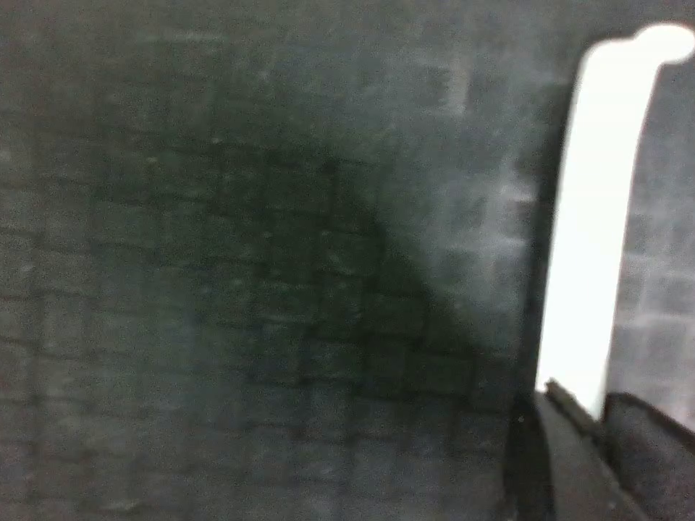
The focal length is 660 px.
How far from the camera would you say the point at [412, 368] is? About 13.3 cm.
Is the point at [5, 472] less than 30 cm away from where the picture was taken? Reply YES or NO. YES.
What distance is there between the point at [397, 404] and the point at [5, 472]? About 8.4 cm.
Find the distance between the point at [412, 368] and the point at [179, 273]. About 5.0 cm.
